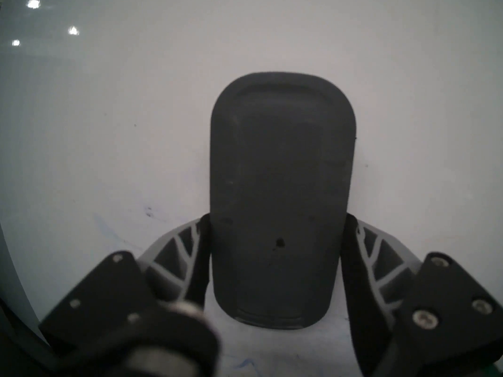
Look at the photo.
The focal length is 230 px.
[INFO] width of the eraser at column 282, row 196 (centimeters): 5.8
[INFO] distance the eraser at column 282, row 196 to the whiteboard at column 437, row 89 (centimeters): 8.7
